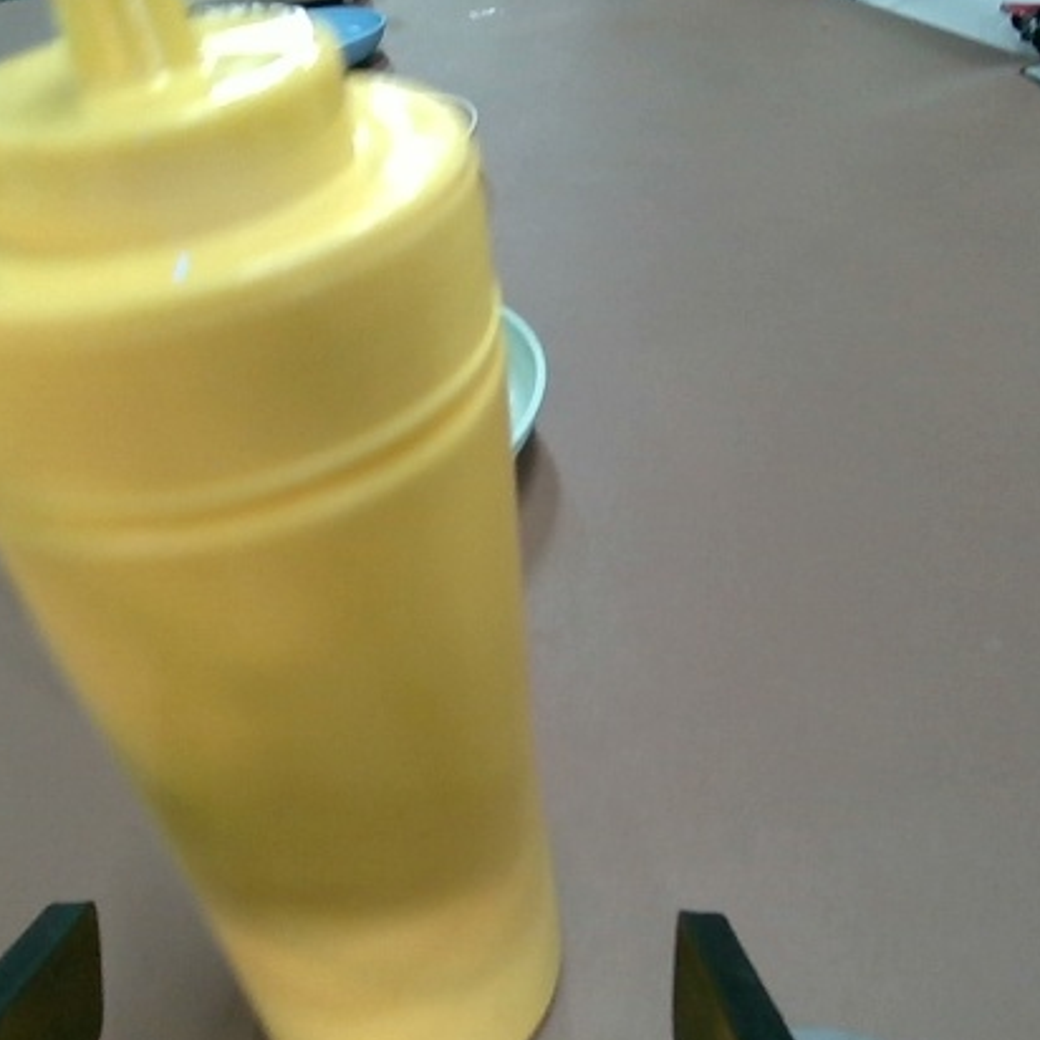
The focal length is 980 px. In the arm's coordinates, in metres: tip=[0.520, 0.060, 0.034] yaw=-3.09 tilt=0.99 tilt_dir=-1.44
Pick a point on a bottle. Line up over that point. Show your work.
Bottle: pixel (238, 549)
Going straight down, the gripper lands at: (396, 932)
Error right in the picture ≈ 0.002 m
Error up in the picture ≈ -0.016 m, after correcting for the viewing angle (in raw pixels, the point is above the landing spot)
Picture right, in the arm's axes = (cos(yaw), sin(yaw)) = (cos(-3.09), sin(-3.09)) = (-0.999, -0.052)
Picture up, in the arm's axes = (-sin(yaw), cos(yaw)) = (0.052, -0.999)
Move = error right × picture right + error up × picture up = 0.002 × (-0.999, -0.052) + (-0.016) × (0.052, -0.999) = (-0.003, 0.016) m
New position = tip + move = (0.520, 0.060) + (-0.003, 0.016) = (0.517, 0.076) m
Length of the move = √((-0.003)² + 0.016²) = 0.016 m
Lined up to begin with (within 0.02 m)? 0.016 < 0.02, so yes
